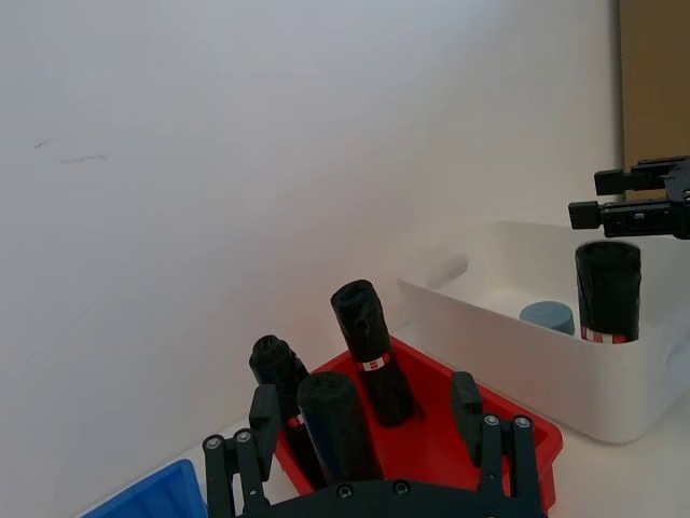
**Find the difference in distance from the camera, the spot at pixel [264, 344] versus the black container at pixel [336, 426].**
Close to 3.5 inches.

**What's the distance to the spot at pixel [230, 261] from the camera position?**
Approximately 19.6 inches.

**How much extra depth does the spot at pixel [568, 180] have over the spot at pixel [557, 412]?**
Approximately 15.0 inches.

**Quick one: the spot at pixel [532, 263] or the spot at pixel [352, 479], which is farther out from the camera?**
The spot at pixel [532, 263] is the more distant one.

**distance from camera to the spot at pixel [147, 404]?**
The camera is 18.8 inches from the spot at pixel [147, 404].

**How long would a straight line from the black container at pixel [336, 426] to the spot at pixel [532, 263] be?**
The distance is about 16.1 inches.

